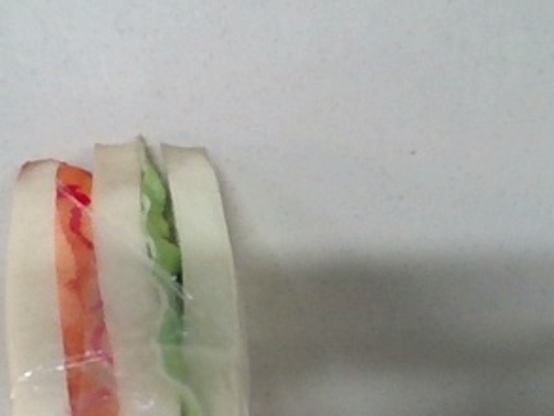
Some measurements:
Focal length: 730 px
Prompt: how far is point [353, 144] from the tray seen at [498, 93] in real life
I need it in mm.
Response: Somewhere around 38 millimetres.

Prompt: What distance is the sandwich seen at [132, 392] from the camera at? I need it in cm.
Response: It's roughly 12.3 centimetres from the lens.

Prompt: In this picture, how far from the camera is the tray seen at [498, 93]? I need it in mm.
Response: Close to 193 millimetres.

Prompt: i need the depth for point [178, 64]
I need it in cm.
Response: 18.8 centimetres from the camera.

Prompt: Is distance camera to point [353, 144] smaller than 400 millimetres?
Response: yep

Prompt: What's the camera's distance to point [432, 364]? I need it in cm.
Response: The camera is 19.5 centimetres from point [432, 364].

